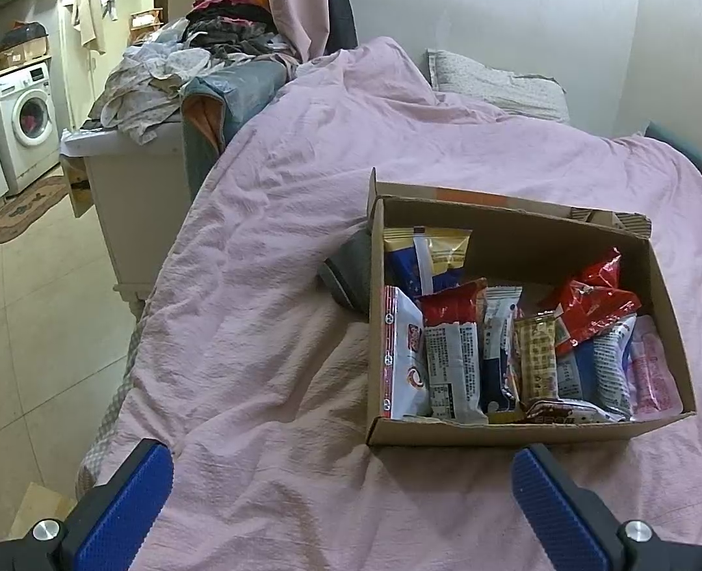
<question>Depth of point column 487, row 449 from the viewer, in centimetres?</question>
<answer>Around 29.0 cm.</answer>
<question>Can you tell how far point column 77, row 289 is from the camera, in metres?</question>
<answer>Around 1.119 m.</answer>
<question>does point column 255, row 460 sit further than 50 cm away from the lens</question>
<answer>Nope.</answer>
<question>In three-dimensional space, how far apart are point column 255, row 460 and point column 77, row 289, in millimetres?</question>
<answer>Around 1211 mm.</answer>
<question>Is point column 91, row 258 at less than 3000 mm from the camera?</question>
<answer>Yep.</answer>
